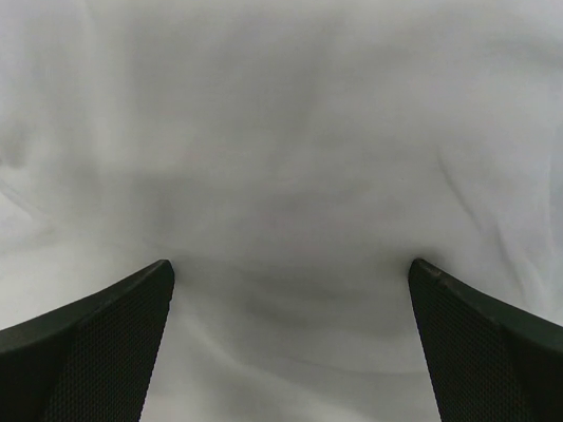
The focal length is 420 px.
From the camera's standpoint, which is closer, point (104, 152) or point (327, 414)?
point (104, 152)

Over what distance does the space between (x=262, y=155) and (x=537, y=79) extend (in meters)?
0.092

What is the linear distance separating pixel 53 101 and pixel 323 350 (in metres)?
0.136

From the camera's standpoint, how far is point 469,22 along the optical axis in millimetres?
126

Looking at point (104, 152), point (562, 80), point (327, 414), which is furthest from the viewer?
point (327, 414)

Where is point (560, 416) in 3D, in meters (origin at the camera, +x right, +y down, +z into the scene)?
(0.044, 0.032, 0.063)

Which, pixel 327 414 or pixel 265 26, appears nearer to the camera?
pixel 265 26

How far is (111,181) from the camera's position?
15.2cm

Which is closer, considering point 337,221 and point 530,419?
point 530,419

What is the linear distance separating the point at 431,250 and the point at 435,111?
50mm

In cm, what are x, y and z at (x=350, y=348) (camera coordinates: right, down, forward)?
(2.8, 5.6, 16.6)

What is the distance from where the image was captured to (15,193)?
157 millimetres

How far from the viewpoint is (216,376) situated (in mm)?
176

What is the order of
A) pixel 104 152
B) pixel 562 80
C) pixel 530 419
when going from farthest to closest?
1. pixel 104 152
2. pixel 562 80
3. pixel 530 419

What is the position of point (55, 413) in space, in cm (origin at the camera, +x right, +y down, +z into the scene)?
(-4.2, 3.8, 7.8)

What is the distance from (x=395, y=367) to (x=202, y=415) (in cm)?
8.8

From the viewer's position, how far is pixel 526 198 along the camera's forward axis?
0.141 metres

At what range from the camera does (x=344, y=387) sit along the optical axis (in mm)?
172

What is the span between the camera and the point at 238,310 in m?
0.165

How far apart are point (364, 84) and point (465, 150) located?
1.60 inches

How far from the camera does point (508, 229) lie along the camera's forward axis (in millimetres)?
145

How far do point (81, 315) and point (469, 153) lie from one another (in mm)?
125

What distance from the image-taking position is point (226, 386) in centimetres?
17.7
